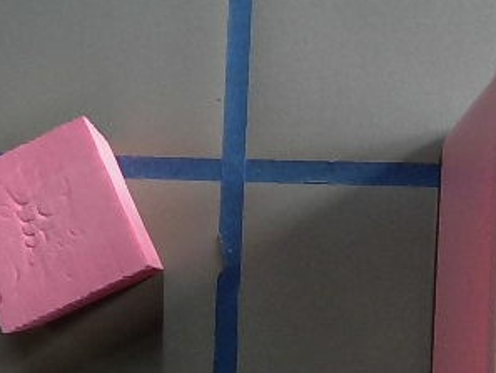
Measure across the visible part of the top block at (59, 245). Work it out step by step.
True span ≈ 6.2 cm
Edge pixels: (16, 149), (85, 303)
Apparent span = √((85 - 16)² + (303 - 149)²) = 169 px
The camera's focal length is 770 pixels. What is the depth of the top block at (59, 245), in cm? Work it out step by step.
Distance from the camera = focal length · true span / apparent span = 770 · 6.2 / 169 = 28.2 cm
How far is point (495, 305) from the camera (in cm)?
22.9
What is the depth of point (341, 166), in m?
0.33
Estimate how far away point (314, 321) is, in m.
0.33
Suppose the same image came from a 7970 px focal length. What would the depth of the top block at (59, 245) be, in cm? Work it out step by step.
Distance from the camera = focal length · true span / apparent span = 7970 · 6.2 / 169 = 292.4 cm
